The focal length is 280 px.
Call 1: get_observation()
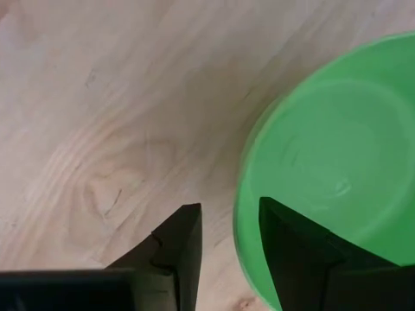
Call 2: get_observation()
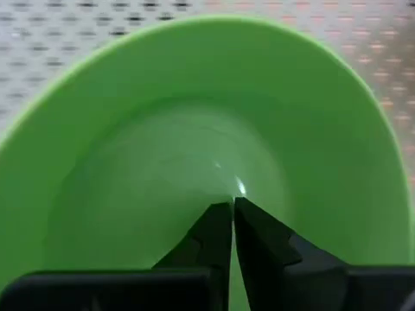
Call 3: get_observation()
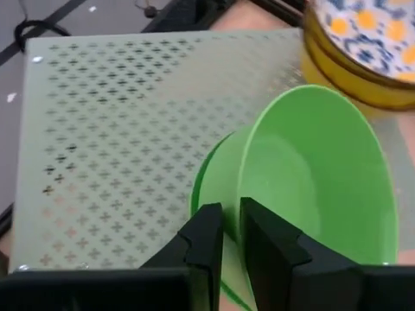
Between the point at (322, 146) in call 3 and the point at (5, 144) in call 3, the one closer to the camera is the point at (322, 146) in call 3.
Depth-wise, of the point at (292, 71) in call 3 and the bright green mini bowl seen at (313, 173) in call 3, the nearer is the bright green mini bowl seen at (313, 173) in call 3.
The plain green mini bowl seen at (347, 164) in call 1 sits 13.0 centimeters from the camera.
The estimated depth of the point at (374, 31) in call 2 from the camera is 15.4 centimeters.
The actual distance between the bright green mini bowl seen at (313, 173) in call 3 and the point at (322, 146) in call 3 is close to 1.7 centimeters.
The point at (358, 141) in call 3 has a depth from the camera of 16.0 centimeters.
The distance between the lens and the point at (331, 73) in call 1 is 11.7 centimeters.
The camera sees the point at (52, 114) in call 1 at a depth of 12.2 centimeters.
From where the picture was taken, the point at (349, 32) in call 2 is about 14.9 centimeters away.
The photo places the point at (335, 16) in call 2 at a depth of 14.9 centimeters.
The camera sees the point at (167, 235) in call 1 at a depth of 7.4 centimeters.
